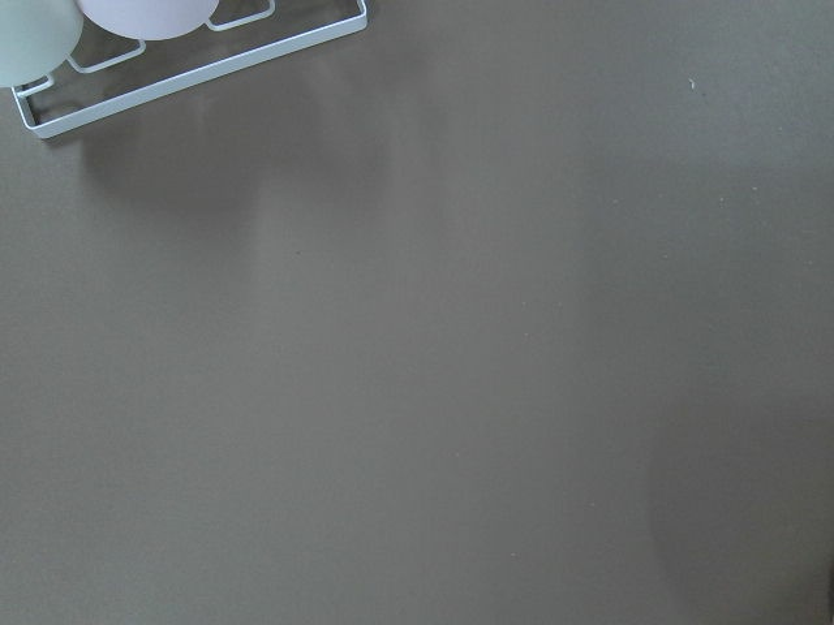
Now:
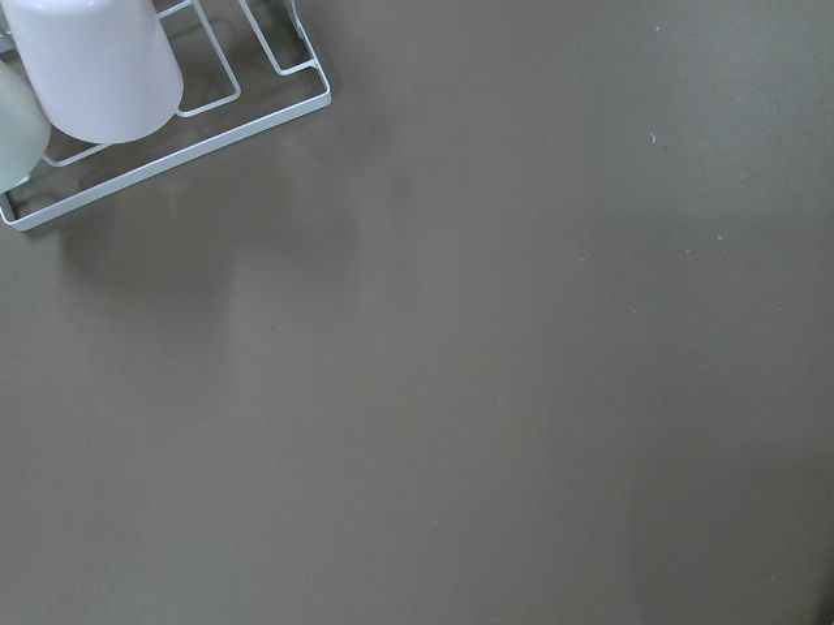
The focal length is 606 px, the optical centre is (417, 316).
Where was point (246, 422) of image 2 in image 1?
[267, 346]
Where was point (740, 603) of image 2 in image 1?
[756, 552]
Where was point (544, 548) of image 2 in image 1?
[563, 488]
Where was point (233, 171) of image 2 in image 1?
[263, 90]
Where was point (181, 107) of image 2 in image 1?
[213, 19]
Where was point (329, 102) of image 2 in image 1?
[364, 25]
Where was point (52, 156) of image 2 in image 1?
[78, 61]
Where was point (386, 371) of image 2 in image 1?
[411, 303]
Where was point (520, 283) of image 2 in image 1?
[551, 221]
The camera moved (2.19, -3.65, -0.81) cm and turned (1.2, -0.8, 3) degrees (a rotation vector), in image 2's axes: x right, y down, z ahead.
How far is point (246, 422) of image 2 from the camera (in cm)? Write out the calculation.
Same point in image 1: (267, 346)
Lens distortion: small
Corrected for the turn = (267, 346) rotated by (-1.2, 0.8, -3) degrees = (278, 366)
Shift in y = 366 - 422 = -56 px
Pixels from centre = 366 - 316 = 50 px
Depth = (focal length * move down - pixels from centre * move ahead) / shift = (606 * (-3.65) - 50 * (-0.81)) / (-56) = (-2211.9 - (-40.5)) / (-56) = -2171.4 / (-56) = 38.8 cm
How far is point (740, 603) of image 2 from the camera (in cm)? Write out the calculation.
Same point in image 1: (756, 552)
Lens distortion: small
Corrected for the turn = (756, 552) rotated by (-1.2, 0.8, -3) degrees = (782, 550)
Shift in y = 550 - 603 = -53 px
Pixels from centre = 550 - 316 = 234 px
Depth = (focal length * move down - pixels from centre * move ahead) / shift = (606 * (-3.65) - 234 * (-0.81)) / (-53) = (-2211.9 - (-189.54)) / (-53) = -2022.36 / (-53) = 38.2 cm
